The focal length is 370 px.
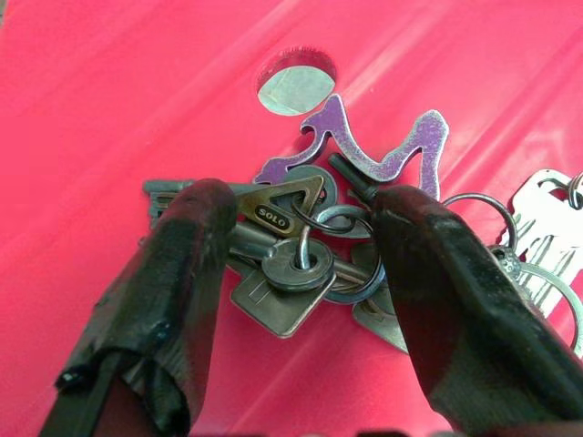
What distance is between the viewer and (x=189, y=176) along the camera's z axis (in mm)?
131

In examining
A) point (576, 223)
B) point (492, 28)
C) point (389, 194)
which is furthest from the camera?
point (492, 28)

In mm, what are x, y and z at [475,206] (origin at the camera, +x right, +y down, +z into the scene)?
(62, -3, 122)

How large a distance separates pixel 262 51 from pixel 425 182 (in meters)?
0.082

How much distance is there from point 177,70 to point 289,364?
0.377ft

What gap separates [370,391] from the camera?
104 millimetres

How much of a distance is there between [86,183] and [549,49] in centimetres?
17.4

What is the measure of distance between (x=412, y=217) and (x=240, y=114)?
0.278ft

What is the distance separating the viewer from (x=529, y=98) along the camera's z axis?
13.0cm

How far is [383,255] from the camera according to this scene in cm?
9.0

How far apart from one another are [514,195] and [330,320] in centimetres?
7.3

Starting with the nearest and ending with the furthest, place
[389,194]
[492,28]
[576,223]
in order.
[389,194]
[576,223]
[492,28]

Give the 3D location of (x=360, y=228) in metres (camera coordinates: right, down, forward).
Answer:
(0.021, 0.004, 0.109)

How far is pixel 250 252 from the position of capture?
107 millimetres

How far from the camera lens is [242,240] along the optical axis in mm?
107

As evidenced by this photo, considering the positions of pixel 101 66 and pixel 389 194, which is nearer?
pixel 389 194

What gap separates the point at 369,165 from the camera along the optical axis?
114 millimetres

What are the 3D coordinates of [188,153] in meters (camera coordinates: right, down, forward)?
(-0.037, -0.022, 0.133)

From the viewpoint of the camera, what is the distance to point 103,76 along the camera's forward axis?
0.476 feet

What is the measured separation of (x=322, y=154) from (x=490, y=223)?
5.9 cm

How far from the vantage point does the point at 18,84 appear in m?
0.146

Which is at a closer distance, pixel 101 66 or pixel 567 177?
pixel 567 177
